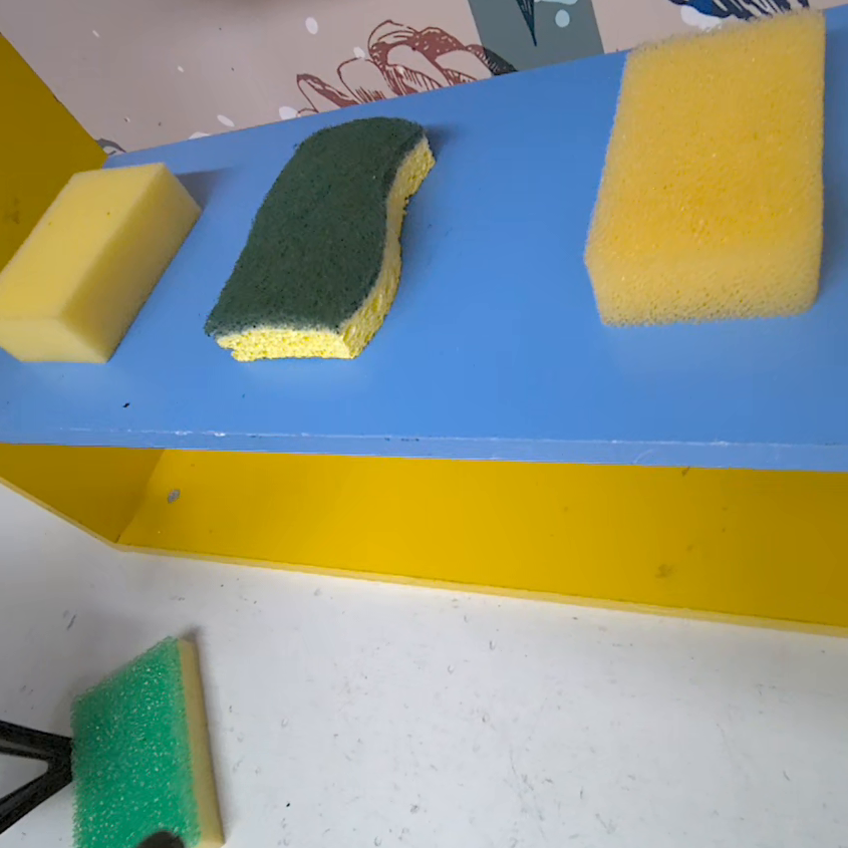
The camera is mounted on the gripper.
Q1. If this photo were mirrored top-to-bottom, would the green-topped sponge near (317, 272) appear on the right or left of the yellow sponge near (704, 239)?
A1. Left

Q2. Exchanging the yellow sponge near (704, 239) with the green-topped sponge near (317, 272), does the yellow sponge near (704, 239) travel toward the image's right or left side?
A2. Left

